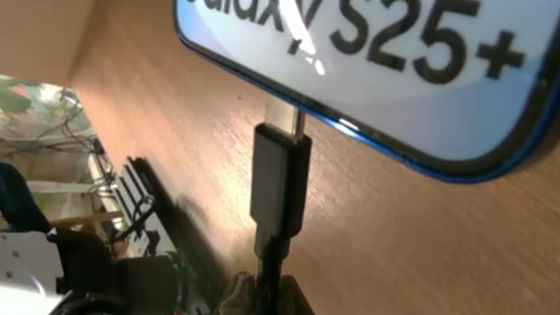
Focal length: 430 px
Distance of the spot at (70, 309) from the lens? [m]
0.340 m.

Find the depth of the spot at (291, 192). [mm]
92 mm.

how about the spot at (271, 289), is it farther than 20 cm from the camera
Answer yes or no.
No.

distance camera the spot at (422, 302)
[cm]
30.0 cm.

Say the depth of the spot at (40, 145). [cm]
230.7 cm.

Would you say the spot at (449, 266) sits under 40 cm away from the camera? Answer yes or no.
Yes.

